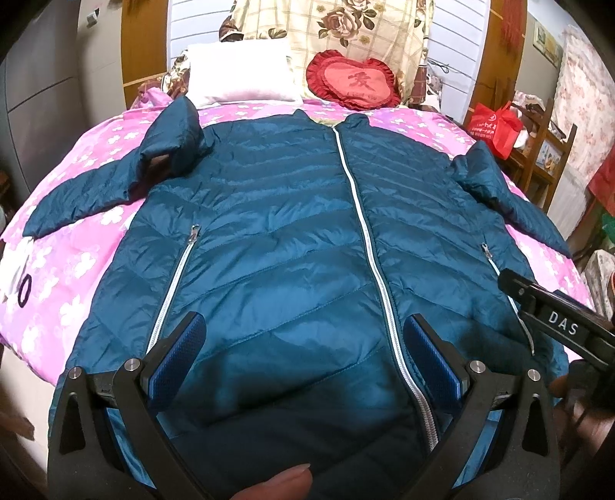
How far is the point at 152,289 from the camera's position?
173 millimetres

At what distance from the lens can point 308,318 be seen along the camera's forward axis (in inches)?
6.28

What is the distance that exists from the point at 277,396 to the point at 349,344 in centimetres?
5.8

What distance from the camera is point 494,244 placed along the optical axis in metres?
0.253

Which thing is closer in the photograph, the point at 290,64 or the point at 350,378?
the point at 350,378

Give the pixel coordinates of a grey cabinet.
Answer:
(42, 77)

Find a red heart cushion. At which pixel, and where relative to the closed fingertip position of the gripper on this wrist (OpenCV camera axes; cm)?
(354, 82), offset (22.5, -79.9, 72.8)

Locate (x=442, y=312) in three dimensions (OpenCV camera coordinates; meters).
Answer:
(0.119, 0.052, 0.174)

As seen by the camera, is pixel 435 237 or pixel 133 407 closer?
pixel 133 407

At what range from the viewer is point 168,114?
0.288 m

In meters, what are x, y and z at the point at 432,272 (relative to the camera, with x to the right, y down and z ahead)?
(0.122, 0.020, 0.202)

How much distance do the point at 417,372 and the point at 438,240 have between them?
157 millimetres

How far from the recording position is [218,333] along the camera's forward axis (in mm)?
150

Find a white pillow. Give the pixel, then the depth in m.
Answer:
(238, 73), 0.654 m

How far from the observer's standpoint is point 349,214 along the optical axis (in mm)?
257

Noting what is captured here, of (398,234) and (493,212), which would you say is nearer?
(398,234)

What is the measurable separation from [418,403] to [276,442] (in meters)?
0.089

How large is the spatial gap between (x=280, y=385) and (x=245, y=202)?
0.196 meters

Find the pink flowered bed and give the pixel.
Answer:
(77, 269)

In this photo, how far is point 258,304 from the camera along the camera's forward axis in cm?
16.5

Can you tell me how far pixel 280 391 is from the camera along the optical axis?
123 mm

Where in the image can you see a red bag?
(496, 128)
